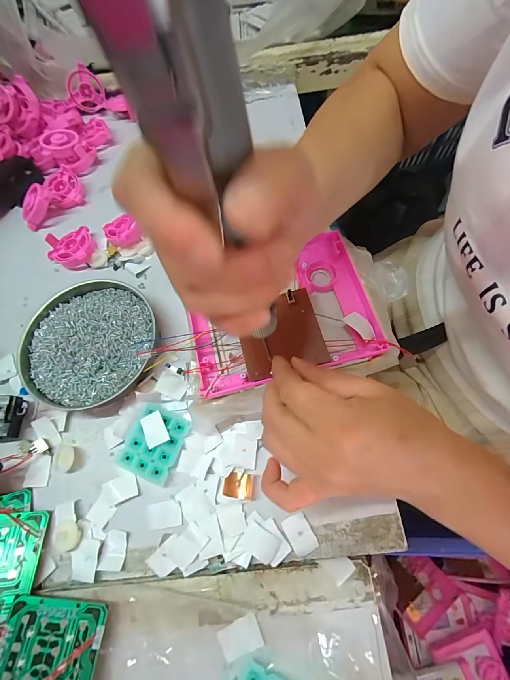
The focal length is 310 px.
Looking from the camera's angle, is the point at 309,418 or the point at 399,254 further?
the point at 399,254

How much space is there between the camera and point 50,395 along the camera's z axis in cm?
29.1

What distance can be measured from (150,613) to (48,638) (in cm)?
7.0

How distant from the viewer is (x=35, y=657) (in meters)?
0.21

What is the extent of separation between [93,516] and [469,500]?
28.6 centimetres

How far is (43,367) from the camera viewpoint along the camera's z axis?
0.30 m

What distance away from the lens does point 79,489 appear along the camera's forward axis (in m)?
0.27

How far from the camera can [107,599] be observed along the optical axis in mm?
235

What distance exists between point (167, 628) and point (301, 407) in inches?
7.86

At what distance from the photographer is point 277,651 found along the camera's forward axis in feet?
0.71

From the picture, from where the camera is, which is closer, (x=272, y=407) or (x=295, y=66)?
(x=272, y=407)

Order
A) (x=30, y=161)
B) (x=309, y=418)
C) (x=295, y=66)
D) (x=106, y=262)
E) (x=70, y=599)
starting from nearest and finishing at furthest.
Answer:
(x=309, y=418) < (x=70, y=599) < (x=106, y=262) < (x=30, y=161) < (x=295, y=66)

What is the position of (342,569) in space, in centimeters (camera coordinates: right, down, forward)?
(6.6, 17.5, 23.2)

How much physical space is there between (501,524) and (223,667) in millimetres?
214

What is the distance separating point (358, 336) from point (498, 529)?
0.15 meters

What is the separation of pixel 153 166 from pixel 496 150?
20.8 cm

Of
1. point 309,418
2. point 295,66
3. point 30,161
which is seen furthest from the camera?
point 295,66

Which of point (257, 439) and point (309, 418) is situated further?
point (257, 439)

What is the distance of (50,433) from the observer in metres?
0.29

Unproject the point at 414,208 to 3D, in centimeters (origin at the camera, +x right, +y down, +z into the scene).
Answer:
(38.1, -31.3, 73.0)

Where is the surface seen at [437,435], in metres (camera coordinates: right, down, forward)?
(0.112, 0.058, 0.188)

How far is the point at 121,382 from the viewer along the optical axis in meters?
0.30

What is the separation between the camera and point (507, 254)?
19.5 centimetres
